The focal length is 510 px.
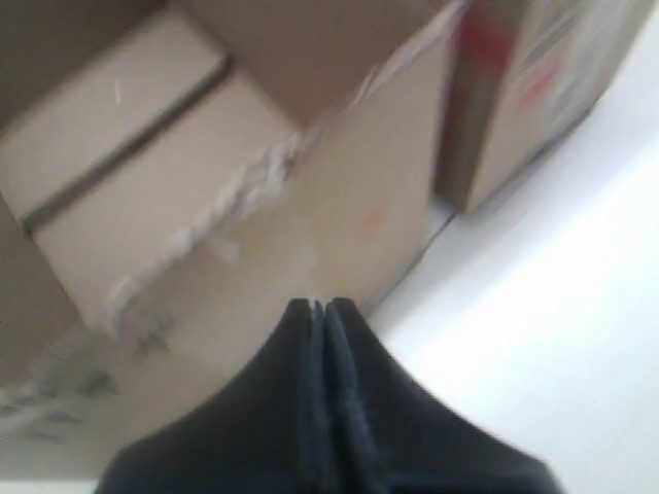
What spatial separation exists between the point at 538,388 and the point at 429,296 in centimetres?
8.2

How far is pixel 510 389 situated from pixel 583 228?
0.117 metres

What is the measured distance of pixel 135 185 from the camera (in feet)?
1.295

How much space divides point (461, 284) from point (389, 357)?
0.259 m

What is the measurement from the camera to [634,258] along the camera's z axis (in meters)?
0.322

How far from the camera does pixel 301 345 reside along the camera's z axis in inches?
3.62

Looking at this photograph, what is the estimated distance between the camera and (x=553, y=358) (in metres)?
0.307

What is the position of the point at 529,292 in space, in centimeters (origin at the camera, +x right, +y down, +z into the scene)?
(12.9, 4.4, 32.6)

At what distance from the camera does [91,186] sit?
396 millimetres

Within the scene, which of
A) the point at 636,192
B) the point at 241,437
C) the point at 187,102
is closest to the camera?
the point at 241,437

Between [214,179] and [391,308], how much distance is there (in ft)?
0.552

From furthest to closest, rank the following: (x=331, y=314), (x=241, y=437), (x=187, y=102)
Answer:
(x=187, y=102), (x=331, y=314), (x=241, y=437)

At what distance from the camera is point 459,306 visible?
33.1 cm

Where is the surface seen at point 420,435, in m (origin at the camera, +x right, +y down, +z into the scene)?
(0.012, 0.026, 0.064)

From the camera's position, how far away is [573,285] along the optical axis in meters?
0.322

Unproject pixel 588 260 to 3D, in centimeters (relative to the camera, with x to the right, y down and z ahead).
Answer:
(16.6, 2.3, 32.7)

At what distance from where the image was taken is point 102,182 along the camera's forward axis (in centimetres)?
39.7

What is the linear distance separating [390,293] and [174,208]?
175 millimetres

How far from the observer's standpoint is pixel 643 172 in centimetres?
34.5

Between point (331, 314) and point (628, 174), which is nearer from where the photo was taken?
point (331, 314)

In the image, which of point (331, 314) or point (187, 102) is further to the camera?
point (187, 102)

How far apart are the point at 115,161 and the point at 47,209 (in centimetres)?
6.2
